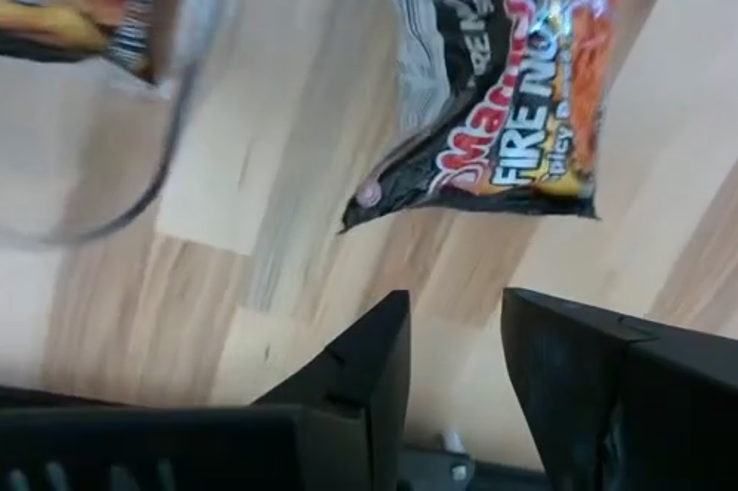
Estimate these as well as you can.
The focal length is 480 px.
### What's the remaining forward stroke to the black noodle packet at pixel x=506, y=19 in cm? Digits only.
5.5

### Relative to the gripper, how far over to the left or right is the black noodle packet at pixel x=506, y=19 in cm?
right by 1.7

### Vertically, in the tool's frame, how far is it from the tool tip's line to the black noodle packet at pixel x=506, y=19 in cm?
up by 6.5

